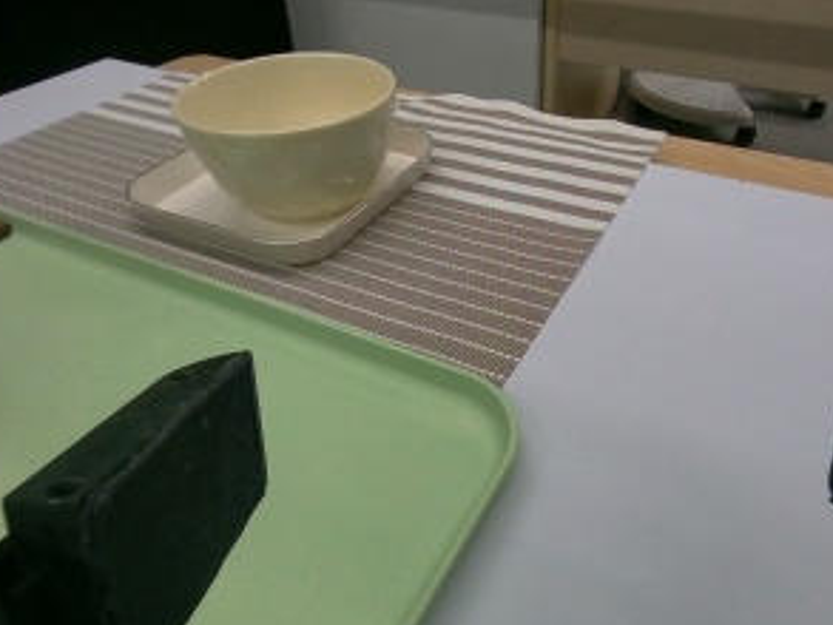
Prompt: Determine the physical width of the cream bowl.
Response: Approximately 10.4 centimetres.

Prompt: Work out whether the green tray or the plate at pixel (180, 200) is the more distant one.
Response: The plate.

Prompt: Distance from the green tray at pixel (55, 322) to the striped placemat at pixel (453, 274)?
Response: Approximately 19.4 centimetres.

